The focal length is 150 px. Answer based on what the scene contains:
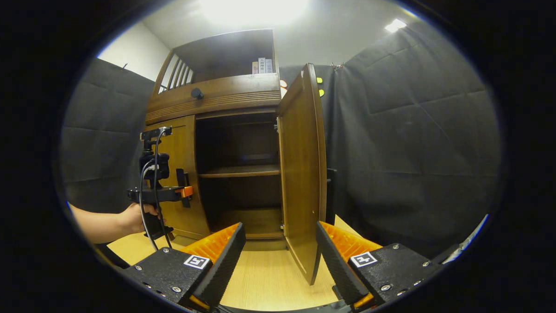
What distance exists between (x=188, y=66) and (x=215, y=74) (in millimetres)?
227

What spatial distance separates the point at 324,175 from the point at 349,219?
3.023ft

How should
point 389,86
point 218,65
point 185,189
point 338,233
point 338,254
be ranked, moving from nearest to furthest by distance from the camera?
point 338,254 → point 338,233 → point 185,189 → point 389,86 → point 218,65

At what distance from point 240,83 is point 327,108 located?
0.845m

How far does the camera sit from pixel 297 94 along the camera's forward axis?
0.255 metres

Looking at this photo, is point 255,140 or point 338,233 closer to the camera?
point 338,233

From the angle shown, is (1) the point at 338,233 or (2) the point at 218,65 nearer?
(1) the point at 338,233

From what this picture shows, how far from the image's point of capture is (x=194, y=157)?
1.479 feet

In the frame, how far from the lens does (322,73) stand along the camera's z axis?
1.097 meters

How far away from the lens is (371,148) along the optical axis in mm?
738

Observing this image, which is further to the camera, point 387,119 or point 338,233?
point 387,119

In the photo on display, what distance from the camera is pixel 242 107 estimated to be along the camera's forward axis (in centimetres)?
44.9

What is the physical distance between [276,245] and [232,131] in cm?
73.2

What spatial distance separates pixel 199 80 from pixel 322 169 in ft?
3.449

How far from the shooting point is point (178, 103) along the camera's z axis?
0.432 meters

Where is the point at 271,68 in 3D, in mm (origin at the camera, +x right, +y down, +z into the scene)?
(-40, -560, 699)

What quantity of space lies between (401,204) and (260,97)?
829mm

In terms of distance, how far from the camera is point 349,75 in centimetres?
86.1

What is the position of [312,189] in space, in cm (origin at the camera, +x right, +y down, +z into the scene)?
(5.4, 5.9, 22.5)

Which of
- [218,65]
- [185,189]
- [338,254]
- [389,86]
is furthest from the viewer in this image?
[218,65]

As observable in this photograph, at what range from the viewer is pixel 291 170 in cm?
36.0

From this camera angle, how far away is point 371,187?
0.721 m

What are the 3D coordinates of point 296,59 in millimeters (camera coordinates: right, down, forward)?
(175, -1092, 1168)
